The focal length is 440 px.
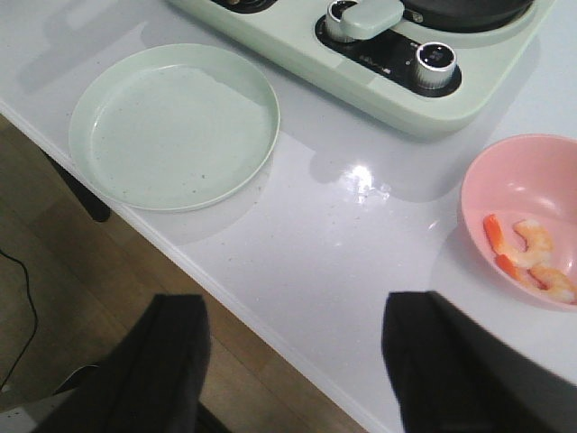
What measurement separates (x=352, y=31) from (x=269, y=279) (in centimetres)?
19.9

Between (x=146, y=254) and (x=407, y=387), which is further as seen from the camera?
(x=146, y=254)

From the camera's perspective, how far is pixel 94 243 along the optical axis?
49.36 inches

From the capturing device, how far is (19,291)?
119.0cm

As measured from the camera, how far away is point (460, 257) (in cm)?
35.9

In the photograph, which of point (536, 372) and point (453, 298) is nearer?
point (536, 372)

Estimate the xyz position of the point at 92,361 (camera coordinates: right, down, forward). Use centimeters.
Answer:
(-47.8, 38.4, 110.7)

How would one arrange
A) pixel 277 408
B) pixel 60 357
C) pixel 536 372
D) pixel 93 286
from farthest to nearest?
pixel 93 286
pixel 60 357
pixel 277 408
pixel 536 372

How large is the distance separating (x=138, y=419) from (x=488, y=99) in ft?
1.169

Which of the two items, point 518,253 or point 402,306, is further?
point 518,253

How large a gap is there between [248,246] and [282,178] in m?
0.071

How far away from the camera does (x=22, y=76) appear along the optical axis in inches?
17.87

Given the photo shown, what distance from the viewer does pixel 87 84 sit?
44.7cm

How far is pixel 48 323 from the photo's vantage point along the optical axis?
1.152 m

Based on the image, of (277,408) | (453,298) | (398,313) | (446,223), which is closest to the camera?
(398,313)

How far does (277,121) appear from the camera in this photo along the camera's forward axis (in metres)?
0.392

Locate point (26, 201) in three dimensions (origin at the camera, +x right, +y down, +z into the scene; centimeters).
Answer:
(-76.2, -1.3, 131.7)

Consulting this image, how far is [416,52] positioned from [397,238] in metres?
0.148

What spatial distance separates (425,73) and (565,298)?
0.191m

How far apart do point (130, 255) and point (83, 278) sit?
132 mm

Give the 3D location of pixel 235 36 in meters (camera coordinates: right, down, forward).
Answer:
(-0.048, -0.162, 0.428)

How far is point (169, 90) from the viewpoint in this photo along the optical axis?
17.08 inches

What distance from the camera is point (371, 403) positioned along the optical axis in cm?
30.9
